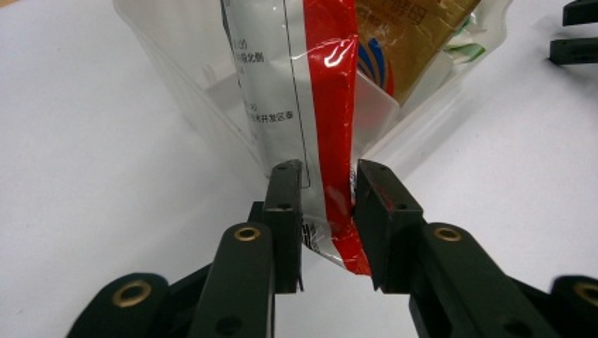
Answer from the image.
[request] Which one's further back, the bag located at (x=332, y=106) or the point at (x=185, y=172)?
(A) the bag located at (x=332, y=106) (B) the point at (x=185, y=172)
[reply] (B) the point at (x=185, y=172)
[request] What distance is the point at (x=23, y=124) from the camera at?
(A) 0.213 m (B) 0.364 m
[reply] (A) 0.213 m
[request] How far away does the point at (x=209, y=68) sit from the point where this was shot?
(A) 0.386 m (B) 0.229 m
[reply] (B) 0.229 m
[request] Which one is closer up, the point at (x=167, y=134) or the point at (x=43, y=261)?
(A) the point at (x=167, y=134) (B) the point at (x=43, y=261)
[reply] (B) the point at (x=43, y=261)
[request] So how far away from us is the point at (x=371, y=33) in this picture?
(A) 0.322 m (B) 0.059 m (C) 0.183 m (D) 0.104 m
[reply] (C) 0.183 m
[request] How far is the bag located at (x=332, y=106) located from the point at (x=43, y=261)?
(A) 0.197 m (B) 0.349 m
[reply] (A) 0.197 m
